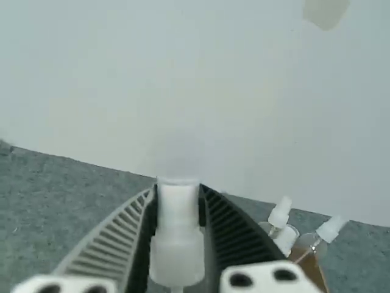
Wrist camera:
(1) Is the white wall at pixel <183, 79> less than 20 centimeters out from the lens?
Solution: No
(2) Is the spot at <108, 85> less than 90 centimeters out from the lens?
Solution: Yes
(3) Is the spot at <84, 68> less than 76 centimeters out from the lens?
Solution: Yes
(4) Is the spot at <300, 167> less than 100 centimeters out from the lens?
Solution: Yes
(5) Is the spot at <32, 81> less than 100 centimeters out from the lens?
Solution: Yes
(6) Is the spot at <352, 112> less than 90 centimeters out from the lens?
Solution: Yes
